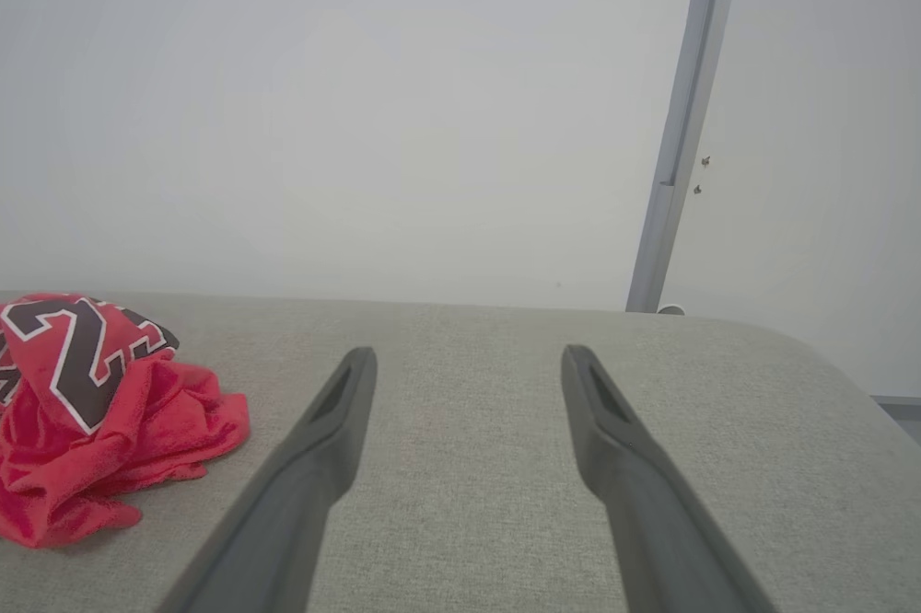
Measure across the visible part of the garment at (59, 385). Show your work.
Real size ≈ 12.8 cm
Edge pixels: (59, 294), (59, 544)
Size in the image = 544 - 294 = 250 px
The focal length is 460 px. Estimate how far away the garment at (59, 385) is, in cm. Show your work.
Depth = focal length · real size / size in the image = 460 · 12.8 / 250 = 23.6 cm
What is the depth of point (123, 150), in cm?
57.1
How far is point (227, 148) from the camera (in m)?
0.571
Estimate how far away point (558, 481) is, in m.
0.265
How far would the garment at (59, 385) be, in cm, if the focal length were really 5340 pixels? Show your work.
Depth = focal length · real size / size in the image = 5340 · 12.8 / 250 = 273.4 cm
